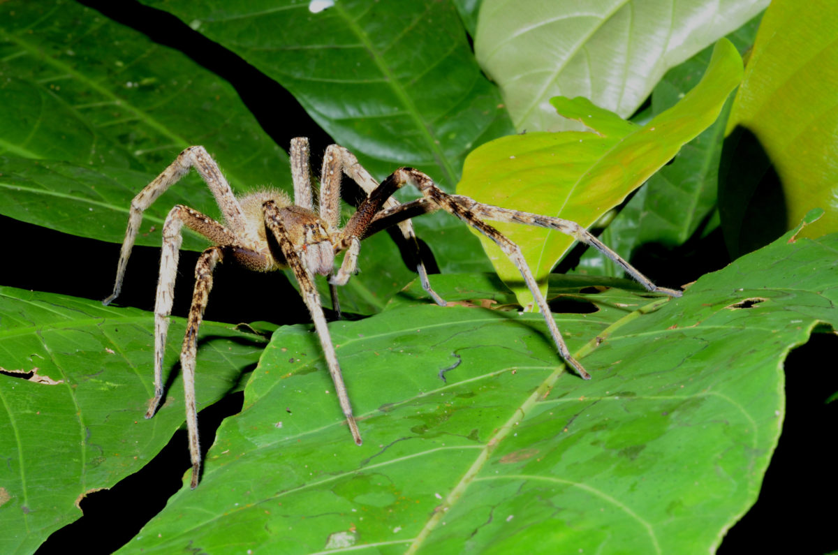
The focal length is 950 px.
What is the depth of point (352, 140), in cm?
23.9
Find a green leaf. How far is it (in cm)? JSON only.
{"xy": [585, 167], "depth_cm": 17.3}
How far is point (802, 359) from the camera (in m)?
0.15
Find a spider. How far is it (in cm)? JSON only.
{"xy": [307, 246], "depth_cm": 21.2}
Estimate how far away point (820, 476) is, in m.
0.15
